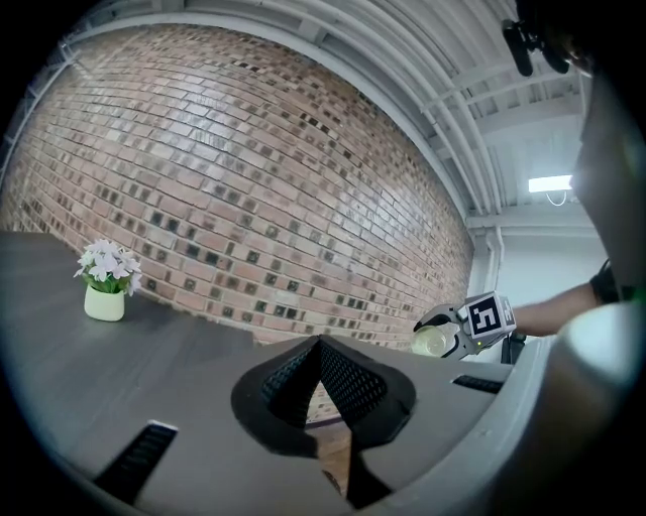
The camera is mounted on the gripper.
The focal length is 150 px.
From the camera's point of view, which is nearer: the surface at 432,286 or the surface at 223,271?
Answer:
the surface at 223,271
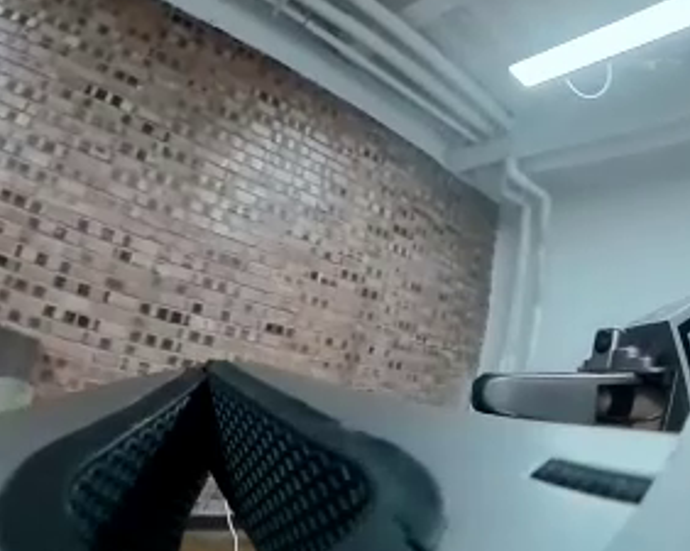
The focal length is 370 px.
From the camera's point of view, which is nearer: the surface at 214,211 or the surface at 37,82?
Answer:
the surface at 37,82
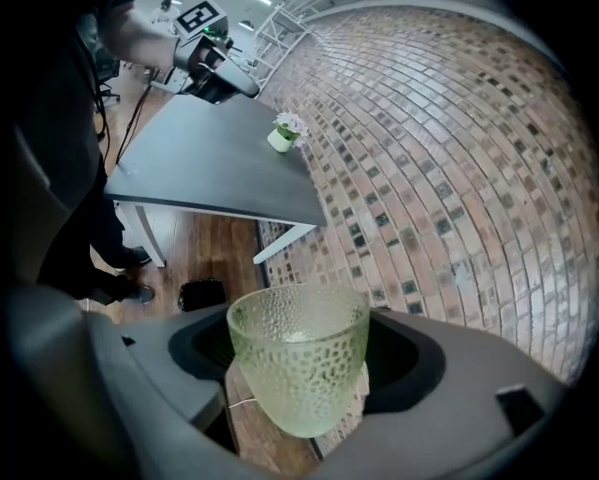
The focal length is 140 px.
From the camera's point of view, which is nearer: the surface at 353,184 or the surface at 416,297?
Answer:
the surface at 416,297
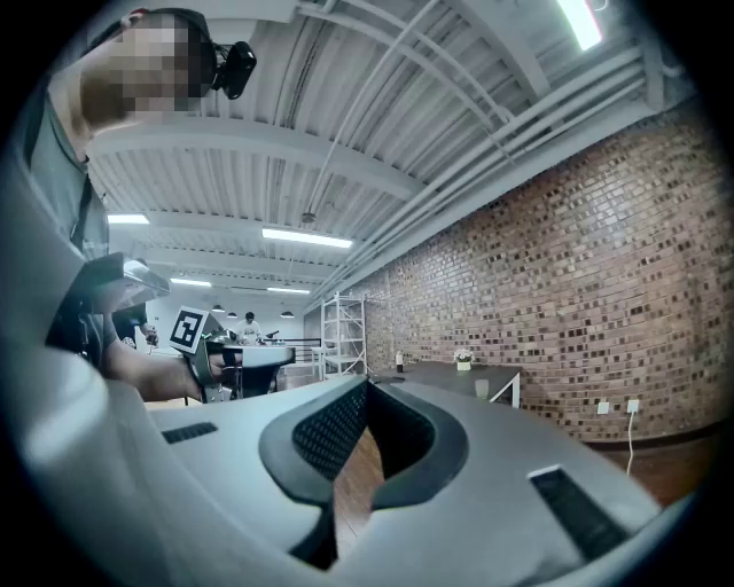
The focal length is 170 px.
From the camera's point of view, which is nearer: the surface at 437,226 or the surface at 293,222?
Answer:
the surface at 437,226
